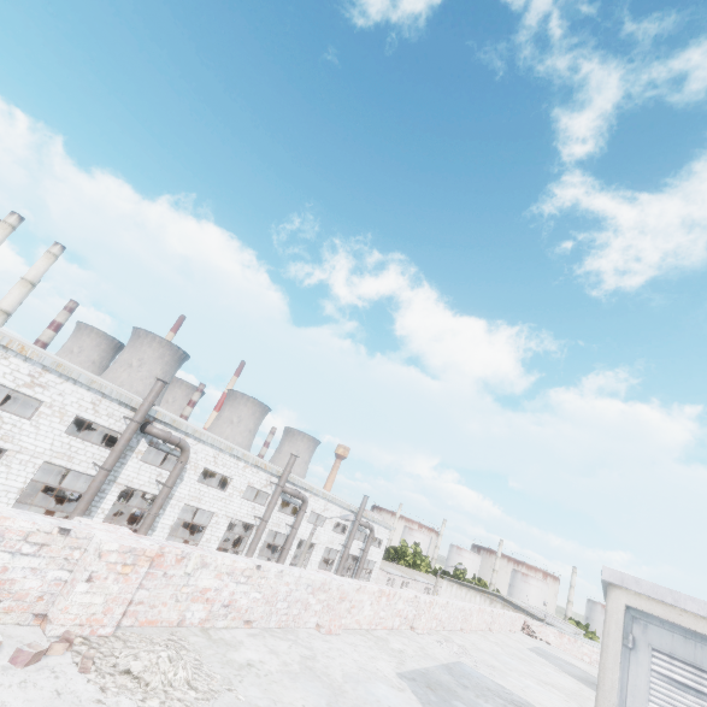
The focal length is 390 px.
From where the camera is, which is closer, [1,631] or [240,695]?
[1,631]

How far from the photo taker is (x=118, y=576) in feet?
12.4

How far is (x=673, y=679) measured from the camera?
10.1 feet

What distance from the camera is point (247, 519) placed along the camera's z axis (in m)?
30.4

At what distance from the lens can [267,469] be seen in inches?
1233

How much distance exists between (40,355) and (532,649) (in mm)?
26166

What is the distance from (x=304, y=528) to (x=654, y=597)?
36288 millimetres

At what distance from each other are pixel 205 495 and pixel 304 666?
82.0 ft

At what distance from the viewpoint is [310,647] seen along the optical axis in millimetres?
5747

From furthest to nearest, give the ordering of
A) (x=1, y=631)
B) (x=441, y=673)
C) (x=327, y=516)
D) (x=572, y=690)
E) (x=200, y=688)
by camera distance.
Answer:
(x=327, y=516), (x=572, y=690), (x=441, y=673), (x=200, y=688), (x=1, y=631)

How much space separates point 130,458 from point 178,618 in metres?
21.7

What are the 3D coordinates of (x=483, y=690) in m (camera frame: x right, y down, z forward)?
(2.47, 6.44, 7.34)

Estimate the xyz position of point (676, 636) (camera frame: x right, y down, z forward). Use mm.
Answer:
(2689, 2369, 3201)

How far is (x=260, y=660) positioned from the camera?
464cm

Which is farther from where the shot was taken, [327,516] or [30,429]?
[327,516]

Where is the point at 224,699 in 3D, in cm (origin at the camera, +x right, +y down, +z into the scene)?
(-118, 319, 357)

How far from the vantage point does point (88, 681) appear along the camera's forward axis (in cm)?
304

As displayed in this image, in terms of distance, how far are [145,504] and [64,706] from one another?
72.0 meters

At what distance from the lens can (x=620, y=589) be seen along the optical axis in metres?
3.49

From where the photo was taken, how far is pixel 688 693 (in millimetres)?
3019

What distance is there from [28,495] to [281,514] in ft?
64.8

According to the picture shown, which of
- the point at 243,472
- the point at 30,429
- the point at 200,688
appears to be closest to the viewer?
the point at 200,688

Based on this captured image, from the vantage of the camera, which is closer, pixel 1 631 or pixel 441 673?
pixel 1 631
